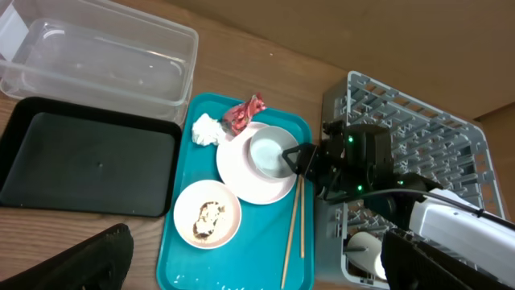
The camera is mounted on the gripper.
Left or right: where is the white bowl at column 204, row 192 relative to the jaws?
left

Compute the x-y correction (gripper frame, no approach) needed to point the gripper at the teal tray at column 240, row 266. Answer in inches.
left 1.4 in, then down 13.7 in

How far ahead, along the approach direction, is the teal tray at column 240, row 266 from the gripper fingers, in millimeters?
~272 mm

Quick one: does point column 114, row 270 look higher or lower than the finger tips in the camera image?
lower

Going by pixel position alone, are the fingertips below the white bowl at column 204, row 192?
yes

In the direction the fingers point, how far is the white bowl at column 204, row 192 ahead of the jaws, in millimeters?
~331 mm

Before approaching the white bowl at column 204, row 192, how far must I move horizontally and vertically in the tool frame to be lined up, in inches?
left 4.0 in, then down 8.7 in

